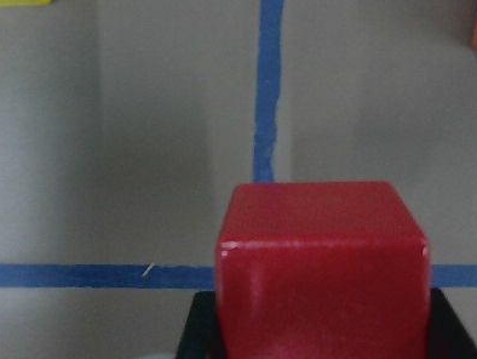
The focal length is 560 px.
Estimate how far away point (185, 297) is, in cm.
22.2
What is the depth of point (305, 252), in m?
0.130
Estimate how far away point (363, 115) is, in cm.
21.9
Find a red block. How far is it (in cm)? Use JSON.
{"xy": [323, 262], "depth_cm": 13.0}
